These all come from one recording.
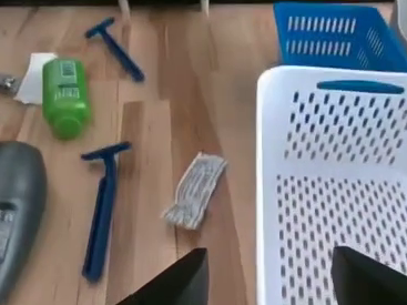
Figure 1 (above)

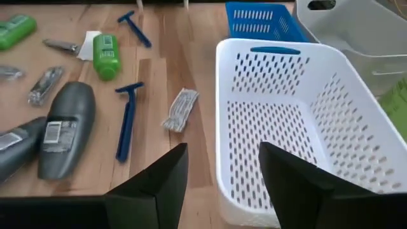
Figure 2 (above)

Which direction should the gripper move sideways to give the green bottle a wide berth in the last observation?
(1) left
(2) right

2

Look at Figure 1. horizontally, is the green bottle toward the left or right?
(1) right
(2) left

2

